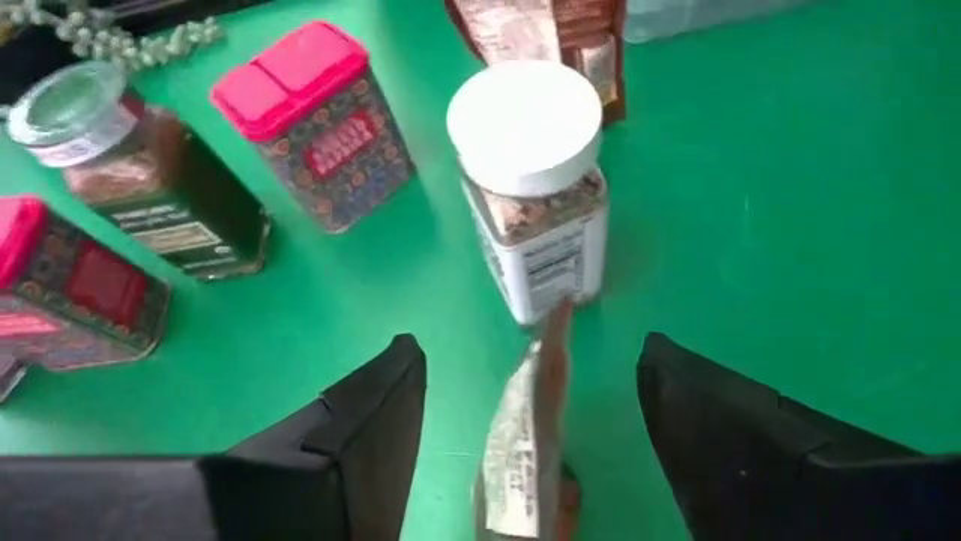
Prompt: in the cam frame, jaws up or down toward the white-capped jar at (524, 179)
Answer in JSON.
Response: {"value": "up"}

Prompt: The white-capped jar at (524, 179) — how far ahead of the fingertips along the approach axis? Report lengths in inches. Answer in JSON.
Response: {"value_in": 1.9}

